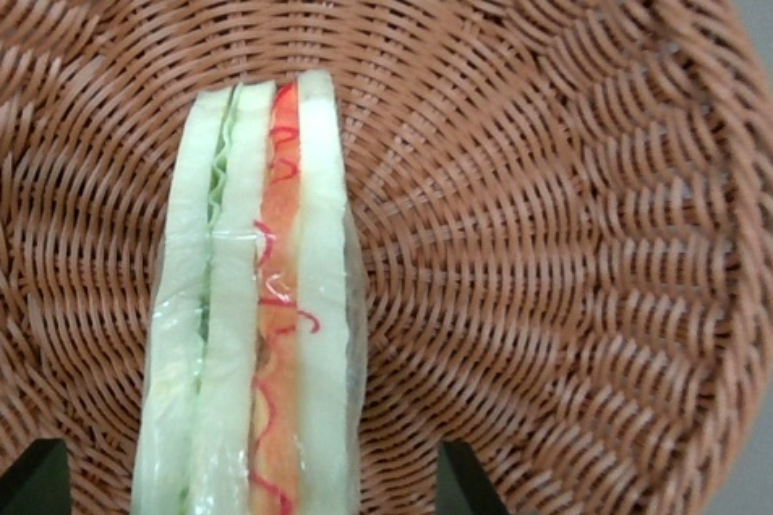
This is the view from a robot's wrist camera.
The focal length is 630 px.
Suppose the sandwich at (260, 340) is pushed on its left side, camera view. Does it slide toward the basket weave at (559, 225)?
Yes.
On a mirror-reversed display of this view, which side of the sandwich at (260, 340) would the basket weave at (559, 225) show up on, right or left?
Left.
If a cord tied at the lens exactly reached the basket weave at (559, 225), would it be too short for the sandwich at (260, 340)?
No.
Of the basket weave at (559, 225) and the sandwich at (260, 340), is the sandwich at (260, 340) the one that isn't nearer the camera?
No.
